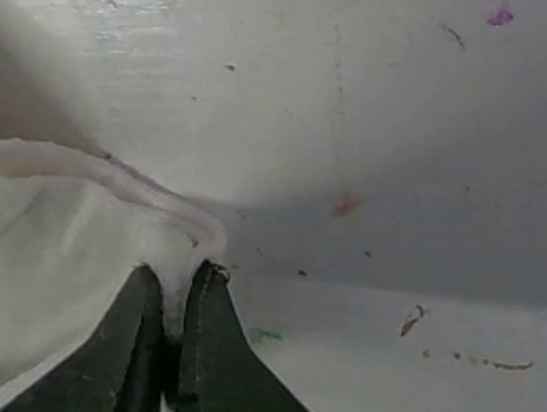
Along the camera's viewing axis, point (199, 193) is 0.148m out.
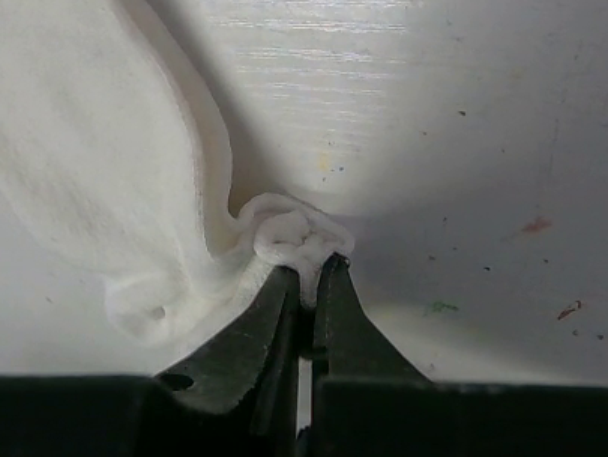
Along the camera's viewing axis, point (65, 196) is 0.173m out.
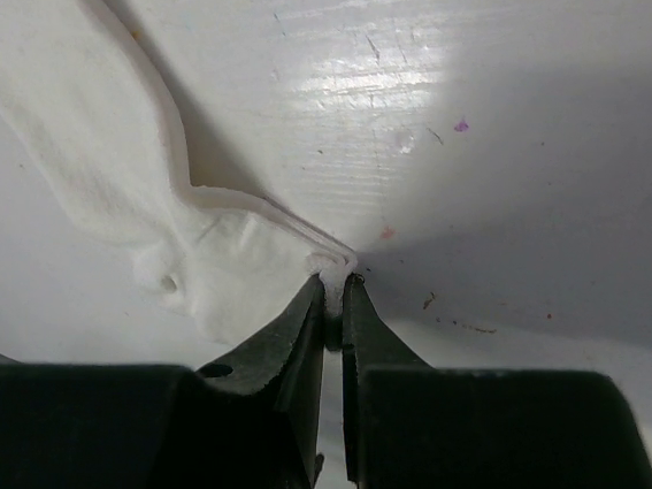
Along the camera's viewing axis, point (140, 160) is 0.159m out.
